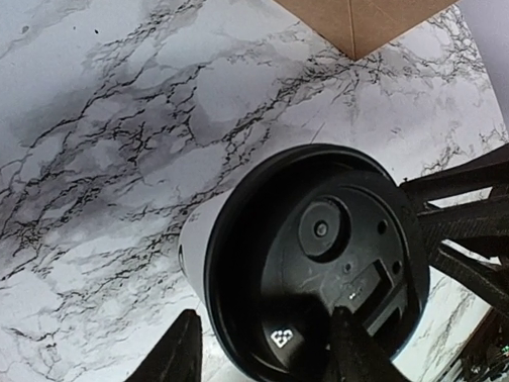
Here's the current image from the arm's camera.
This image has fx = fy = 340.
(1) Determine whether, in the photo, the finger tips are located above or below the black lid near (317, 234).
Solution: below
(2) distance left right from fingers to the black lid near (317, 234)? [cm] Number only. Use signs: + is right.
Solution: 1.6
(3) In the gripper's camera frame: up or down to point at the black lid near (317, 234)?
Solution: up
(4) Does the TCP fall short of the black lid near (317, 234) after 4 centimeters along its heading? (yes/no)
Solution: no
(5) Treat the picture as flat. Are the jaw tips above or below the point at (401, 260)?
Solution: below
